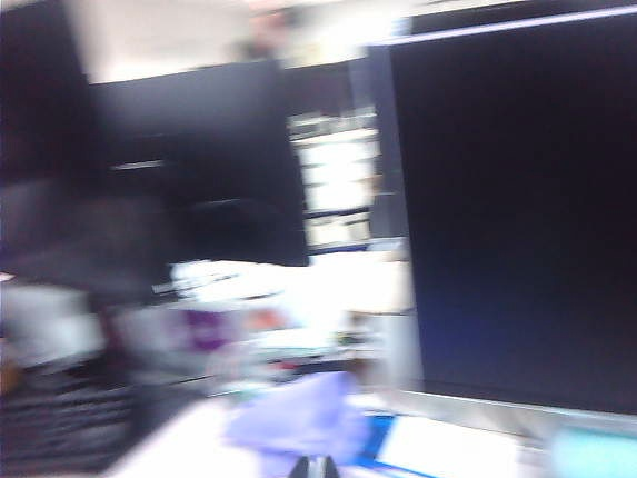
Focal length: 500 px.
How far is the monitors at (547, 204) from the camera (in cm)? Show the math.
Actual size ≈ 30.9 cm
Opposite edges: (547, 26), (547, 405)
Apparent size = 405 − 26 = 379 px
Distance = focal length × actual size / apparent size = 500 × 30.9 / 379 = 40.8 cm
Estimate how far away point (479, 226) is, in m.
0.420
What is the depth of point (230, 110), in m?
0.722
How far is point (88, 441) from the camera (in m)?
0.699
